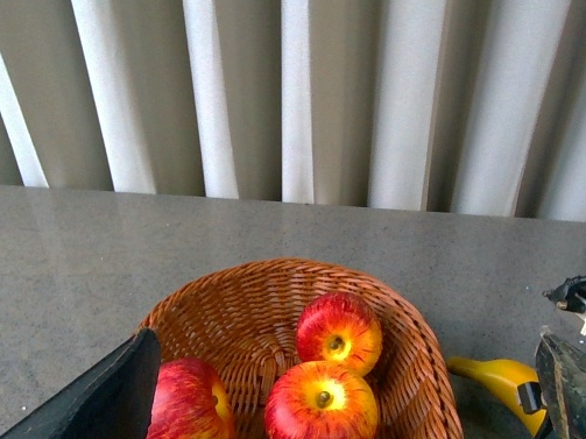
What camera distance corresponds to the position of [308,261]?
0.437m

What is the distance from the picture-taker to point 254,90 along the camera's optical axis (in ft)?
2.119

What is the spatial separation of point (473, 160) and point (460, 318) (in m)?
0.272

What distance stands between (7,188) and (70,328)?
0.417 m

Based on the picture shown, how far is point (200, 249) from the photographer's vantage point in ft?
1.934

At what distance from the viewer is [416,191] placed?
26.58 inches

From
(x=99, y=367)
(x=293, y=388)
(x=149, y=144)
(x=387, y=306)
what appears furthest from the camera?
(x=149, y=144)

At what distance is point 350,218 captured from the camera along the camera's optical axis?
0.666m

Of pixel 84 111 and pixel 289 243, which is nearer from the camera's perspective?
pixel 289 243

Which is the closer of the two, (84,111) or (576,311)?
(576,311)

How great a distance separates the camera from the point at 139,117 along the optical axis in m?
0.653

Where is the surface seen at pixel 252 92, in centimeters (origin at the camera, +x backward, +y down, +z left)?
(-64.6, -17.2, 5.5)

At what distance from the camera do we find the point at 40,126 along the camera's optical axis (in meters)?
0.676

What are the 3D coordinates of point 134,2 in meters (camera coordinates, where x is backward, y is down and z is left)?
(-0.594, -0.268, 0.196)

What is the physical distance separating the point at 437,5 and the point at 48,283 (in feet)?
1.792

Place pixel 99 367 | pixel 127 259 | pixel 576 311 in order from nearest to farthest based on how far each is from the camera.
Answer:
1. pixel 99 367
2. pixel 576 311
3. pixel 127 259

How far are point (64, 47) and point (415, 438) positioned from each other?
2.143 ft

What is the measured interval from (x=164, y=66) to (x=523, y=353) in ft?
1.855

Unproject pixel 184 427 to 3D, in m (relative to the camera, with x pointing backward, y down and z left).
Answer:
(-0.262, 0.121, 0.063)

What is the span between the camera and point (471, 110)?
0.636 meters

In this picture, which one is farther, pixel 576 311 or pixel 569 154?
pixel 569 154

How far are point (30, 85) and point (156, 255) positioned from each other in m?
0.304

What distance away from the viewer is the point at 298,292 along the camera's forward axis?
43.4cm
